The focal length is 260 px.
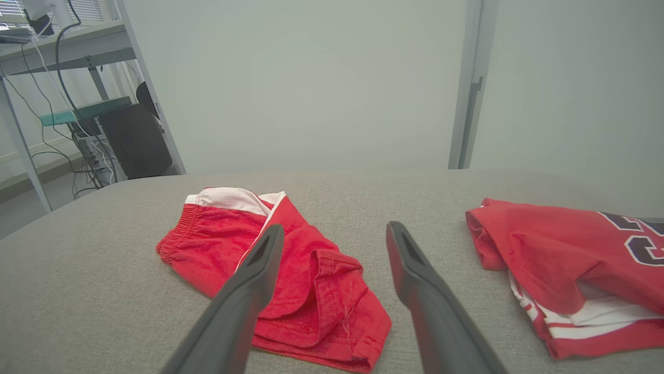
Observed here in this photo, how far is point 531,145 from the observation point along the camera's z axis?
0.719m

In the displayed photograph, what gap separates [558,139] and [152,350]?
38.65 inches

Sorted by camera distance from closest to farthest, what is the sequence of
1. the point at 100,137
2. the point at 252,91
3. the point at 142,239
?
the point at 142,239, the point at 252,91, the point at 100,137

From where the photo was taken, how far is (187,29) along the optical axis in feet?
2.422

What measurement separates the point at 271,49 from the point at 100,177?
1343 mm

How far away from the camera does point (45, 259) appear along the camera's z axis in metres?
0.348

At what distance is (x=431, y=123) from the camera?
29.30 inches

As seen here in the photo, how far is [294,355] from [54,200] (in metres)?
2.180

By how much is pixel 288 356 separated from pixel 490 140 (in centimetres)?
78.9

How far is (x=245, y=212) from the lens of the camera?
0.332 metres

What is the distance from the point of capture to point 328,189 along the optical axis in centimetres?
44.7

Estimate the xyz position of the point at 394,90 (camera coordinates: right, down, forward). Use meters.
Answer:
(0.177, -0.330, 0.719)

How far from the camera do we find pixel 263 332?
21.6 cm

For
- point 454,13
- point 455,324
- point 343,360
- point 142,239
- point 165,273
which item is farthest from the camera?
point 454,13

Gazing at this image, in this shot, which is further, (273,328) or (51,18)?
(51,18)

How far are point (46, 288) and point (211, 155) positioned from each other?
2.317 feet

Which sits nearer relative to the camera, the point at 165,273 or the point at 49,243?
the point at 165,273

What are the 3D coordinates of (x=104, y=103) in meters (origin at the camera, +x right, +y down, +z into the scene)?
(-1.193, -0.545, 1.303)

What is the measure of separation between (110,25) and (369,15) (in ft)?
2.572

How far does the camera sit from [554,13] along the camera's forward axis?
1.862 feet

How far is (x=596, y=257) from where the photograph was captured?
190 millimetres

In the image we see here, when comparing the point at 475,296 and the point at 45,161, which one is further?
the point at 45,161

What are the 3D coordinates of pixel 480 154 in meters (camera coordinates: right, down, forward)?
(0.445, -0.159, 0.759)
